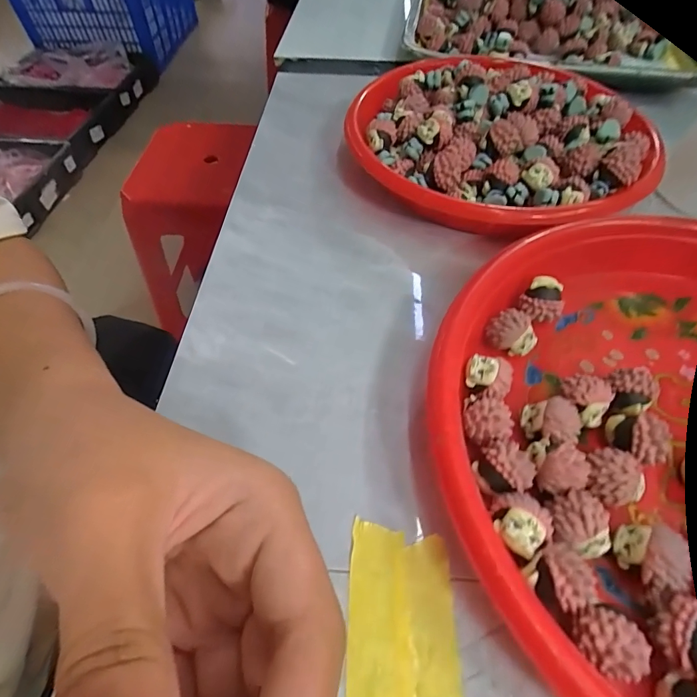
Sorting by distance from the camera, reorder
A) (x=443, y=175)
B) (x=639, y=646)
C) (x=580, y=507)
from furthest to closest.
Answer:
(x=443, y=175), (x=580, y=507), (x=639, y=646)

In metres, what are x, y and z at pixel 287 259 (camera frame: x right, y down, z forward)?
(-0.035, -0.051, 0.239)

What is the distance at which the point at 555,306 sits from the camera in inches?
7.74

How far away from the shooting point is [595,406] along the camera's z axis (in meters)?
0.17

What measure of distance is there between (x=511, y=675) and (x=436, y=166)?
228 mm

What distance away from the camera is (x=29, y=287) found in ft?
0.68

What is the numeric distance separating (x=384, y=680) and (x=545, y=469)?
0.09 metres

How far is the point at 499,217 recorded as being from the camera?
21.8 centimetres

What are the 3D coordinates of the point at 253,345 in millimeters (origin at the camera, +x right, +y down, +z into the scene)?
(-47, -1, 204)

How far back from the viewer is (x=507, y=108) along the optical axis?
10.47 inches

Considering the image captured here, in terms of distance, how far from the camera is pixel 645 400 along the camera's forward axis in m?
0.17

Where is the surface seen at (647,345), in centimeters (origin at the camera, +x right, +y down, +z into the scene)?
(14.6, -0.1, 20.4)

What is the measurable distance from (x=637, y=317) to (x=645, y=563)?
0.13 meters

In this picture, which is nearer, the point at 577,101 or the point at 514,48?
the point at 577,101

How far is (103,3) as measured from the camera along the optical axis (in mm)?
2073

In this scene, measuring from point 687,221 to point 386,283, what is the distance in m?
0.16

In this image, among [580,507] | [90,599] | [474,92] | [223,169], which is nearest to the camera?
[90,599]

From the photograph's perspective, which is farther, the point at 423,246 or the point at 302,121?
the point at 302,121

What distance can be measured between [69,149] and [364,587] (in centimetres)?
203.5

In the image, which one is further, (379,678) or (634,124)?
(634,124)

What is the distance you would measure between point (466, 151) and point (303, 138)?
13.6 centimetres

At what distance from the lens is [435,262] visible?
0.24 metres

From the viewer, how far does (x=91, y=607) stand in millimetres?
80
